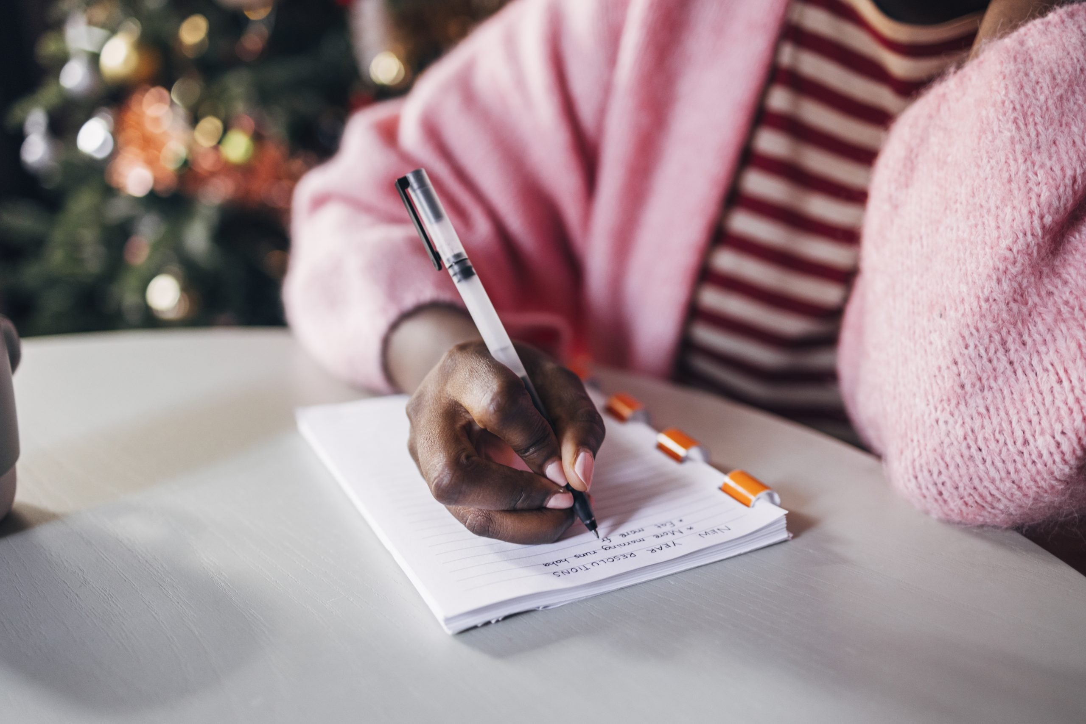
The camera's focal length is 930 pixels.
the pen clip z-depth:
34.4 cm
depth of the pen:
33.5 cm
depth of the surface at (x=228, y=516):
33.8 cm
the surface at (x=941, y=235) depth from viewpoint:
33.7 cm
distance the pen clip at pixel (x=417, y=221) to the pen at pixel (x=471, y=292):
3.5 cm
